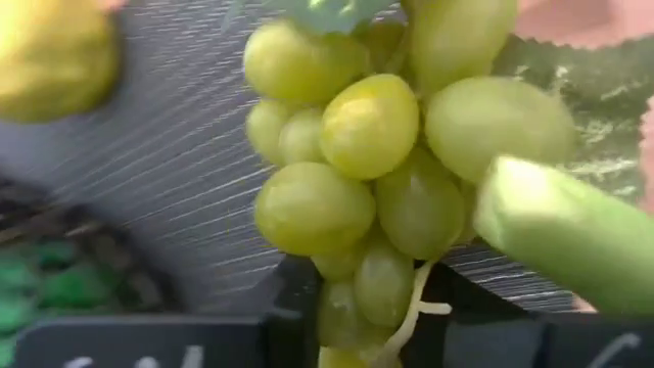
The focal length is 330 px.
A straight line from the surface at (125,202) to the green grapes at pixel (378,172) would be one hundred seventy millimetres long.
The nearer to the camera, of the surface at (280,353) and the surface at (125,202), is the surface at (280,353).
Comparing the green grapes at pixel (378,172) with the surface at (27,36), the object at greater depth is the surface at (27,36).
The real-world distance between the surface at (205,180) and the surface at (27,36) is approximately eighty-seven millimetres.
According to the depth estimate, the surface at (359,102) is sixty-eight millimetres from the camera.
